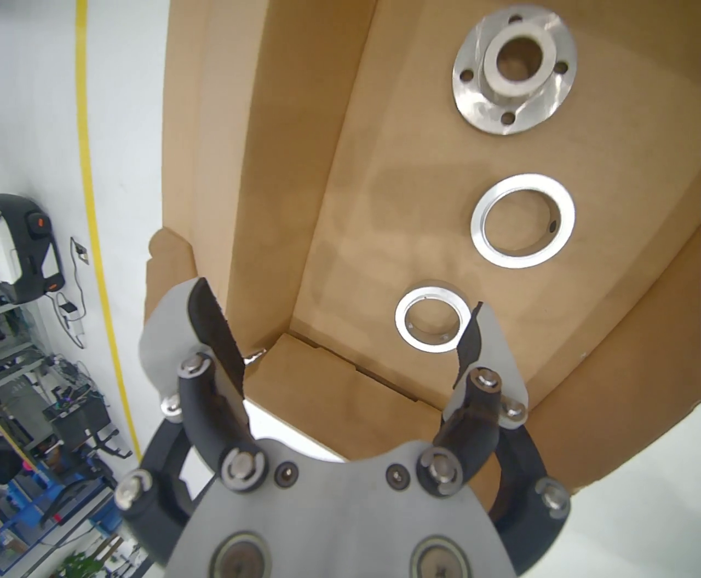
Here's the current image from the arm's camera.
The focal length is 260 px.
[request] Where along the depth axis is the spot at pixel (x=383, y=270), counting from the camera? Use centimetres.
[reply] Somewhere near 18.7 centimetres.
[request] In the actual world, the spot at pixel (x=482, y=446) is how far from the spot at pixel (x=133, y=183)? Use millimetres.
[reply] Just about 1606 millimetres.
